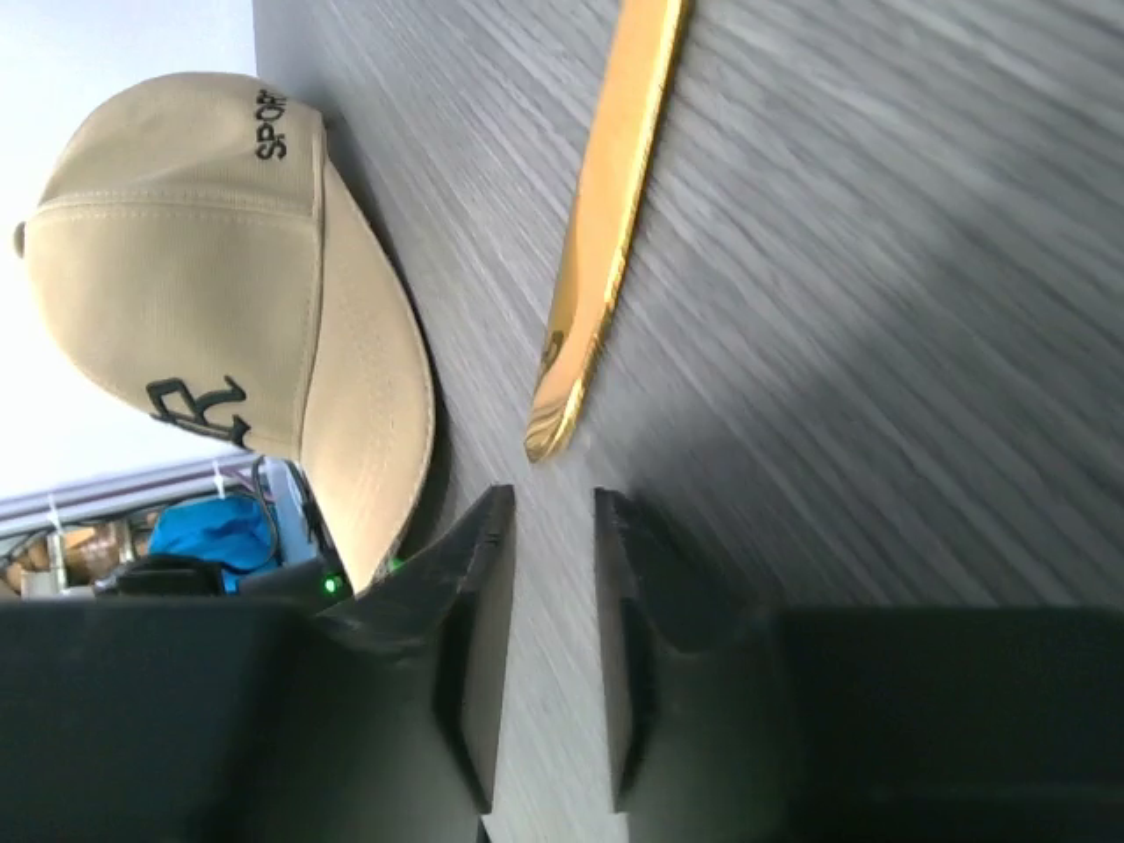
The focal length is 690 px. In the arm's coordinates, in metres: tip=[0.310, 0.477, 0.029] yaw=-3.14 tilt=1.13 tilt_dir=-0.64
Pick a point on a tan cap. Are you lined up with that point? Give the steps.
Tan cap: at (230, 299)
Where the gripper would land if lowered vertically: (596, 493)
Error right in the picture: about -0.169 m
Error up in the picture: about 0.027 m
Picture right, in the arm's axes = (cos(yaw), sin(yaw)) = (cos(-3.14), sin(-3.14)) = (-1.000, -0.002)
Picture up, in the arm's axes = (-sin(yaw), cos(yaw)) = (0.002, -1.000)
Move = error right * picture right + error up * picture up = -0.169 * (-1.000, -0.002) + 0.027 * (0.002, -1.000) = (0.169, -0.027) m
Target = tip + move = (0.310, 0.477) + (0.169, -0.027) = (0.479, 0.450) m
Length of the move = sqrt(0.169^2 + (-0.027)^2) = 0.171 m
Lined up (within 0.02 m)? 0.171 >= 0.02, so no
